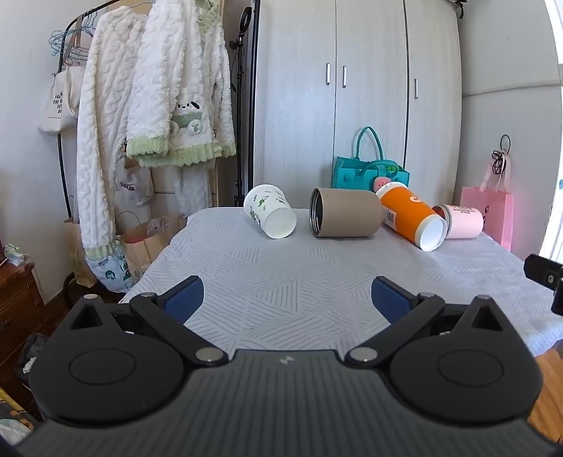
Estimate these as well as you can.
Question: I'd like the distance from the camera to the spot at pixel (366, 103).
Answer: Roughly 101.6 centimetres from the viewpoint.

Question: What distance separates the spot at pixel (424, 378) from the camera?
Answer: 4.6 centimetres.

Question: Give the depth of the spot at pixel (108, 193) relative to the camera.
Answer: Around 75.3 centimetres.

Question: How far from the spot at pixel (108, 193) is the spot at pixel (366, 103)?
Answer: It comes to 106.6 centimetres.

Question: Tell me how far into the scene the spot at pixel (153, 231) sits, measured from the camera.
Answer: It's roughly 100.2 centimetres from the lens.

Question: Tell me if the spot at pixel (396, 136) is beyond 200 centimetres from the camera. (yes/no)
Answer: no

